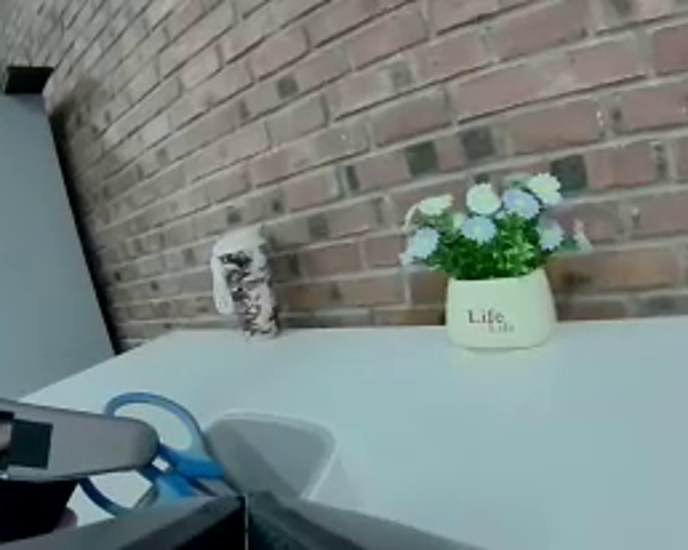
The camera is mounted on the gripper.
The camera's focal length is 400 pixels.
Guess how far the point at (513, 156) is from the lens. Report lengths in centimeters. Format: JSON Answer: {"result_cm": 48.8}
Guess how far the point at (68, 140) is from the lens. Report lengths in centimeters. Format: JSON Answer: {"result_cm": 98.2}
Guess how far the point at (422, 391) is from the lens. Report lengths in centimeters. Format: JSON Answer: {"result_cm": 39.5}
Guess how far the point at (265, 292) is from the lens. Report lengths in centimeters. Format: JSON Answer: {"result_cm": 64.9}
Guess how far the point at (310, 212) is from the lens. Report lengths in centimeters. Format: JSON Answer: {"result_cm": 65.2}
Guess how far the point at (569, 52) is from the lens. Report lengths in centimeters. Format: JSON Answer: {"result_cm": 42.3}
